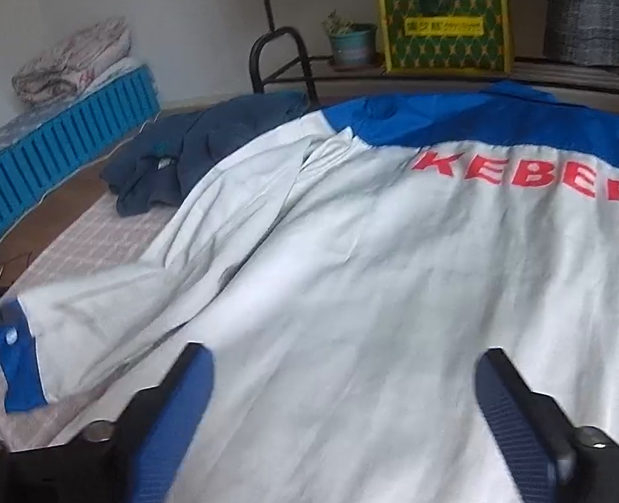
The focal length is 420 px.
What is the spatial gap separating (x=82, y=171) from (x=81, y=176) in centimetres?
5.9

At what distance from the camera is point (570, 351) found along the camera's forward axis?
0.831ft

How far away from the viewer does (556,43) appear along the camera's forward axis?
2.316 ft

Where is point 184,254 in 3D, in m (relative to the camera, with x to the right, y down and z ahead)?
(-0.138, 0.004, 0.447)

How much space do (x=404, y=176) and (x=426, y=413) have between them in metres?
0.255

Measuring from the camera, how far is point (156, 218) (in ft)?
1.899

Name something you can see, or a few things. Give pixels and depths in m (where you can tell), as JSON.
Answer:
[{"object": "cuff", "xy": [19, 362]}, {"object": "large white jacket", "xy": [405, 307], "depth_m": 0.308}, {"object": "yellow bag", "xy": [442, 24], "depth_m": 0.897}]

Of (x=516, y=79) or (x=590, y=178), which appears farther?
(x=516, y=79)

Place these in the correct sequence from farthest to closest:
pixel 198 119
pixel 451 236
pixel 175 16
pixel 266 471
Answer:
pixel 175 16
pixel 198 119
pixel 451 236
pixel 266 471

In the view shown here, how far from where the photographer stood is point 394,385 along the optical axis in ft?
0.855

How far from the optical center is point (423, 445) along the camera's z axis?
0.228 meters

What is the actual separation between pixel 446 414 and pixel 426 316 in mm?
80

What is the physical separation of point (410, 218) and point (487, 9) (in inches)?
30.62

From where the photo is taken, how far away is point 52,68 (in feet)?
5.331

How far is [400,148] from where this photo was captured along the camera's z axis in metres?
0.497

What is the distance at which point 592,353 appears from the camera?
24.7 cm

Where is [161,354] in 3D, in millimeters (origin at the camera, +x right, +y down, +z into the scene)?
(-116, 80, 306)

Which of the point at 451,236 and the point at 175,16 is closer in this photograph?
the point at 451,236
